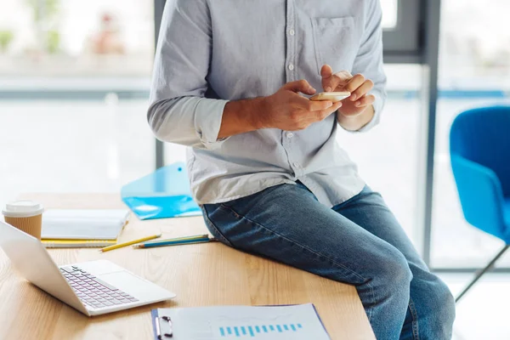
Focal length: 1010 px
1. For the smartphone at [331, 96] and the blue folder, which is farther from the camera?
the blue folder
2. How far back from the lens is the yellow pencil?
7.7 feet
3. The laptop keyboard: more than 4 feet from the lens or not? True or false?
true
4. please estimate depth for the notebook at [83, 224]
8.0 feet
